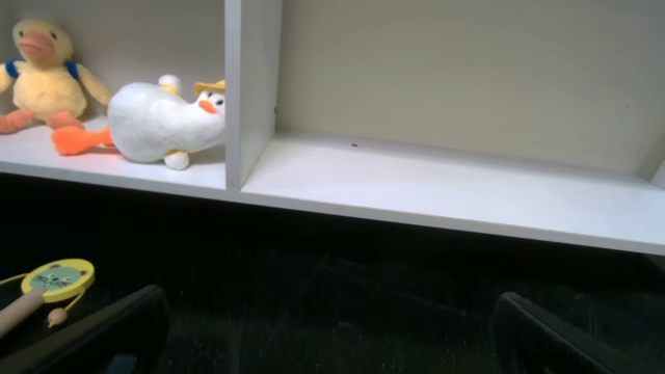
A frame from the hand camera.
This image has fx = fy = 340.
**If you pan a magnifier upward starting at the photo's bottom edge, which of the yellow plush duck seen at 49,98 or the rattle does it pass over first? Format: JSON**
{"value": "the rattle"}

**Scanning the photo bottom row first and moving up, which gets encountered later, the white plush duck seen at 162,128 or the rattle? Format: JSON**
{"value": "the white plush duck"}

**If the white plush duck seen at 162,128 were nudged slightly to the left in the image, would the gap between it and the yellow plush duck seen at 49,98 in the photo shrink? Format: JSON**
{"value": "yes"}

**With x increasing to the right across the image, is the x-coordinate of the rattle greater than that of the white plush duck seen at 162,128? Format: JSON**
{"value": "no"}

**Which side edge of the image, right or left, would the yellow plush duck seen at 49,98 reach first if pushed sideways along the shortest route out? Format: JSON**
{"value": "left"}

